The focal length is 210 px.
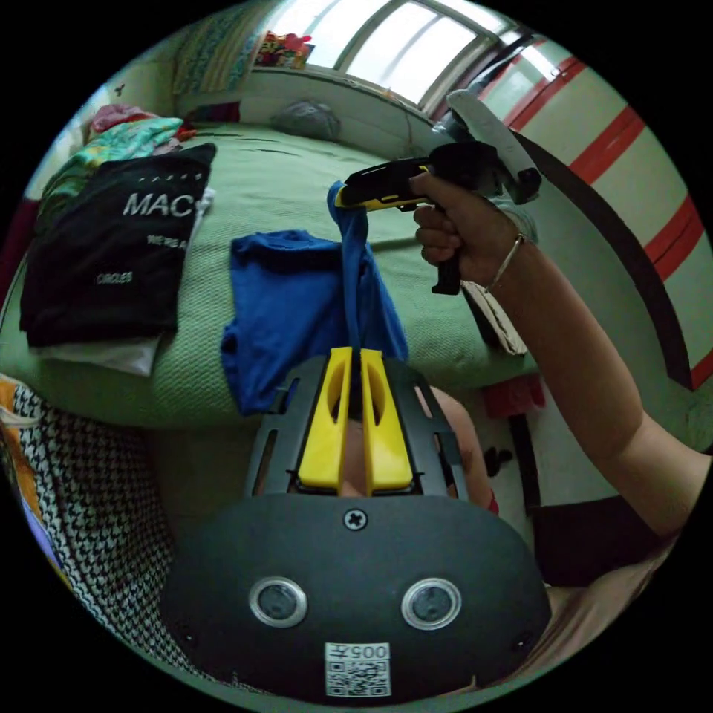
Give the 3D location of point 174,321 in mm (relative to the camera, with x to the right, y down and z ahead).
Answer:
(-251, -56, 215)

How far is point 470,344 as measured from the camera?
46.4cm

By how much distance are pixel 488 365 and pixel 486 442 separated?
0.877m

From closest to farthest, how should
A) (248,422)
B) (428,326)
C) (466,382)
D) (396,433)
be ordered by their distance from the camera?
(396,433) < (248,422) < (428,326) < (466,382)

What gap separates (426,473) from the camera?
64mm

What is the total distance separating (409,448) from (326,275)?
0.340m

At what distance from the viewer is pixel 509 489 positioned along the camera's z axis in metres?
1.035

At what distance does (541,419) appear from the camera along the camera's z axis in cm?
109.6

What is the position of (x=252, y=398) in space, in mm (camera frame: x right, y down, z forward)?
(-140, 49, 255)

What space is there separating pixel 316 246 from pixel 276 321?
170 millimetres

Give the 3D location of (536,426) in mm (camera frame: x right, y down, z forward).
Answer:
(1266, 459, 1110)

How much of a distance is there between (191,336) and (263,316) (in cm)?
10.9

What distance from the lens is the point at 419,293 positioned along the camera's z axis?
0.449 meters

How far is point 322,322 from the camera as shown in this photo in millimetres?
320

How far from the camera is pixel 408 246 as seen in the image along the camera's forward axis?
513 millimetres

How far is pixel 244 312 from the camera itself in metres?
0.266

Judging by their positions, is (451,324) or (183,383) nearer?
(183,383)

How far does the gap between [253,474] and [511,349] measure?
601 mm

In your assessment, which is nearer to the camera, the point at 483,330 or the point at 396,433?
the point at 396,433

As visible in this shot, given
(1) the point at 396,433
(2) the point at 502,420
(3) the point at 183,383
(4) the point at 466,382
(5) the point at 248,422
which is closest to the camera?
(1) the point at 396,433

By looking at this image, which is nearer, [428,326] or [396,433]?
[396,433]

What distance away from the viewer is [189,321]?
23.7cm

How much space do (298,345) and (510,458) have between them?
146.0 centimetres
